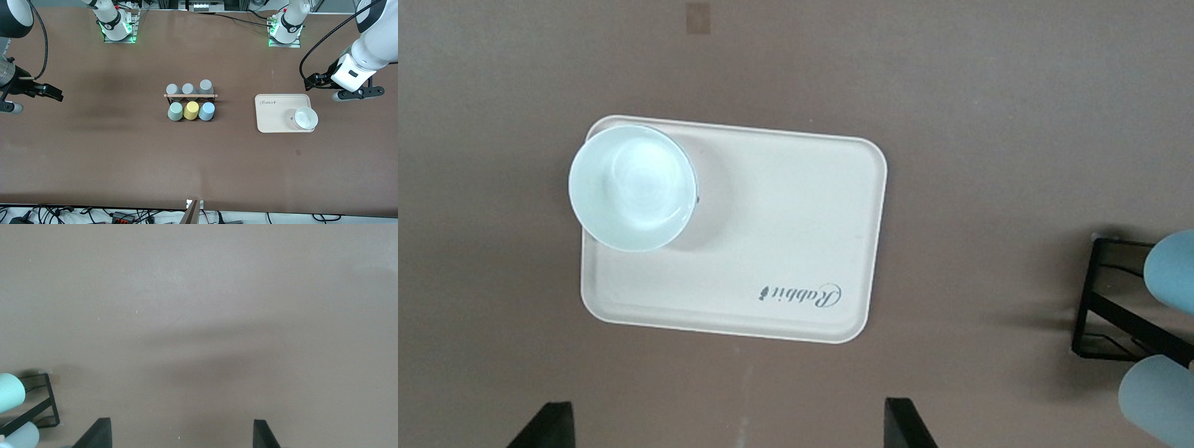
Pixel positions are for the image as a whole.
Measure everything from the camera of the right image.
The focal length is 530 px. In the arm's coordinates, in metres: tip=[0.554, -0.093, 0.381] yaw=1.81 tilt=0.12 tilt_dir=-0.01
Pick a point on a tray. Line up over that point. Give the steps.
Tray: pixel (788, 220)
Spot straight below the gripper: (765, 197)
Error right in the image ≈ 0.023 m
Error up in the image ≈ -0.024 m
Image right, in the arm's axes = (cos(yaw), sin(yaw)) = (cos(1.81), sin(1.81)) = (-0.237, 0.972)
Image up, in the arm's axes = (-sin(yaw), cos(yaw)) = (-0.972, -0.237)
Move = error right × image right + error up × image up = 0.023 × (-0.237, 0.972) + (-0.024) × (-0.972, -0.237) = (0.018, 0.028) m
Target = tip + move = (0.554, -0.093) + (0.018, 0.028) = (0.572, -0.065) m
Length of the move = √(0.018² + 0.028²) = 0.033 m
Already lined up (within 0.02 m)? 0.033 ≥ 0.02, so no
